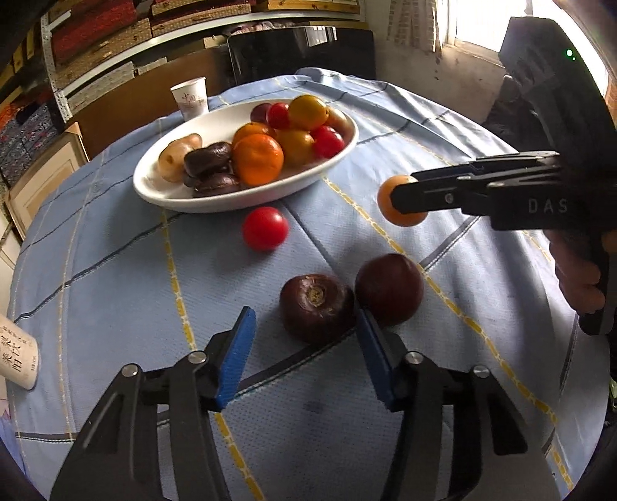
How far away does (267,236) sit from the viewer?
0.156 metres

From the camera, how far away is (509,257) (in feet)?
0.494

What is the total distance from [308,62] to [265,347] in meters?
1.450

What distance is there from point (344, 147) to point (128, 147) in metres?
0.457

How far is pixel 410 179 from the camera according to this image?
5.55 inches

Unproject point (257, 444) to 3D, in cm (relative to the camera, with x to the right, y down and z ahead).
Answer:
(-2.5, 10.0, 9.3)

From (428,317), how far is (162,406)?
0.175 meters

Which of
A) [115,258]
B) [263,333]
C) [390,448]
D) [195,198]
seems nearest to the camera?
[390,448]

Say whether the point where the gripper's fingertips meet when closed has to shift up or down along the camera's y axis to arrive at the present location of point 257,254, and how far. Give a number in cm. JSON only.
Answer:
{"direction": "up", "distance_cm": 3.5}

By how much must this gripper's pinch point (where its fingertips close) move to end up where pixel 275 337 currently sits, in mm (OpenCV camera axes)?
(-17, 14, 2)

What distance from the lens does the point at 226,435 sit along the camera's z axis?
0.095 metres

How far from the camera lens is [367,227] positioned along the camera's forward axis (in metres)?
0.182

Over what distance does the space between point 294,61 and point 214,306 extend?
138.0cm

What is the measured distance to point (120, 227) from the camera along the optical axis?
203 millimetres

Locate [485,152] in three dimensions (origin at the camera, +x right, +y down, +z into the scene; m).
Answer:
(0.271, -0.153, 0.255)

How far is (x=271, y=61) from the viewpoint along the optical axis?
3.061ft

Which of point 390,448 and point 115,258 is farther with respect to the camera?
point 115,258

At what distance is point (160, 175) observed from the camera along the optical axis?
0.743ft

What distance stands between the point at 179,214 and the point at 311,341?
173 mm

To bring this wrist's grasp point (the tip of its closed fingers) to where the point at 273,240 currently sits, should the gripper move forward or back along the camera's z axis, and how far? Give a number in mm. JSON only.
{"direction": "forward", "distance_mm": 28}

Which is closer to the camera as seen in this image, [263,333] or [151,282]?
[263,333]

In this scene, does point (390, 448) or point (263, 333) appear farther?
point (263, 333)

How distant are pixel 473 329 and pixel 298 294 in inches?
4.63

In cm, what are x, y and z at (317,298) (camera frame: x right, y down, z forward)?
(0.7, 2.4, 12.8)

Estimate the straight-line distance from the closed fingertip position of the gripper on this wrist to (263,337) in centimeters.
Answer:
2.8

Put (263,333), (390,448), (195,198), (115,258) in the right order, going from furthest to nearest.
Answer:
(115,258) → (195,198) → (263,333) → (390,448)

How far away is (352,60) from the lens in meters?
1.113
